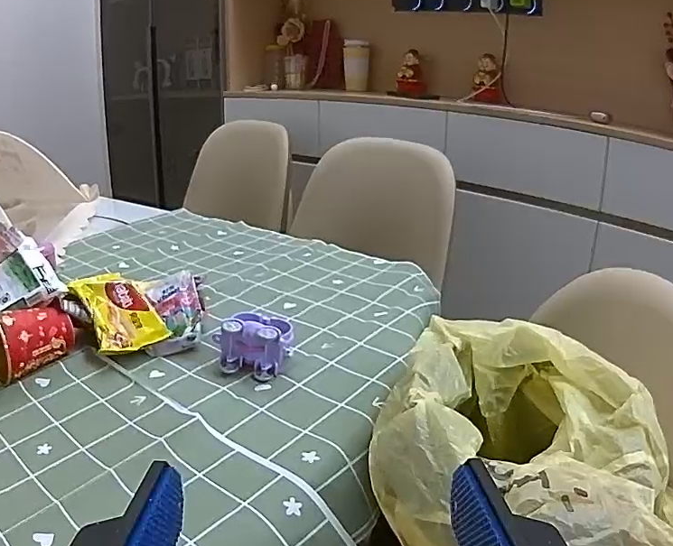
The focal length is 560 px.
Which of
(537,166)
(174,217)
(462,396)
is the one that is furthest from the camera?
(537,166)

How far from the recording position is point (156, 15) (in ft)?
6.424

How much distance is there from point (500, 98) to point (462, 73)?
0.542ft

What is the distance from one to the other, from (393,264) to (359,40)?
1234 mm

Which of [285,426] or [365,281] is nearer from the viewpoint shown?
[285,426]

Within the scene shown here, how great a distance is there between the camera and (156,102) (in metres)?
2.079

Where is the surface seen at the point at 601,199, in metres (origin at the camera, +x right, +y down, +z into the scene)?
(0.605, -0.179, 1.173)

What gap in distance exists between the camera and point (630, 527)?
0.262 meters

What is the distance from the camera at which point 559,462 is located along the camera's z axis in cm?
33.2

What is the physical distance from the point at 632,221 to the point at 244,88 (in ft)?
4.338

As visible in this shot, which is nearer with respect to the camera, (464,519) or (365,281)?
(464,519)

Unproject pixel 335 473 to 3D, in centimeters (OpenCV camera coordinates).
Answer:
(0.0, 15.0, 40.0)

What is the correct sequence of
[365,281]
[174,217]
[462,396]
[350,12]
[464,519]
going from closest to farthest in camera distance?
1. [464,519]
2. [462,396]
3. [365,281]
4. [174,217]
5. [350,12]

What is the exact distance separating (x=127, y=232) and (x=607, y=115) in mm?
1097

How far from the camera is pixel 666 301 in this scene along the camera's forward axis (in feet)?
1.471

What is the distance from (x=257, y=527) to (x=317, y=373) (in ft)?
0.662

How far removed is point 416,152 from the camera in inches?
46.17

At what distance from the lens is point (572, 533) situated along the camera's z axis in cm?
26.0

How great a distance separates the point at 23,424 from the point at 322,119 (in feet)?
4.401

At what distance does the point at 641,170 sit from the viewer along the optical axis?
109.3 cm

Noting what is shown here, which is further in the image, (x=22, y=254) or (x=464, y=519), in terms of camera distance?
(x=22, y=254)

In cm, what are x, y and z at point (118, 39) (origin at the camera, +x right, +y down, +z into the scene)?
(-91.8, -103.1, 213.0)

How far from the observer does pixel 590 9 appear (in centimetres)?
128.6
